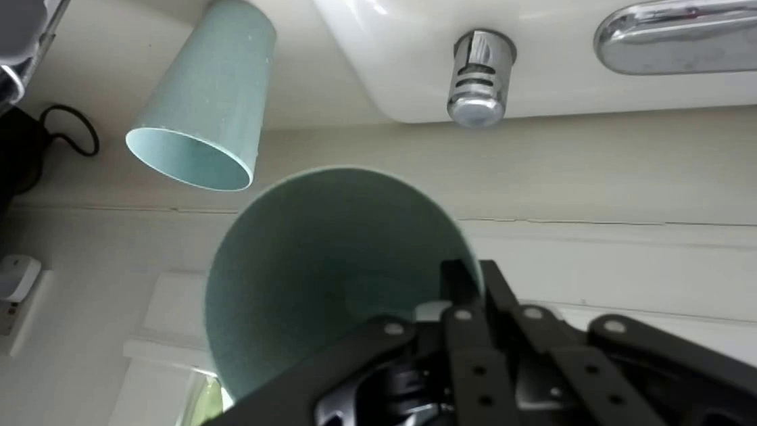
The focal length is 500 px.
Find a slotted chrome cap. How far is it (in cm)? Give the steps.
Pixel: (480, 79)
Endpoints: (475, 126), (488, 29)
Size in pixels = sqrt((488 - 475)**2 + (126 - 29)**2) = 98 px
Real size ~ 6.7 cm
Distance = focal length * real size / size in pixels = 500 * 6.7 / 98 = 34.2 cm
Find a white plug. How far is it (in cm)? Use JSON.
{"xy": [13, 278], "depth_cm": 64.5}
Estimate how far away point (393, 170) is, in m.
0.462
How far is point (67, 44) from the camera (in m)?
0.475
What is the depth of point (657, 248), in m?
0.373
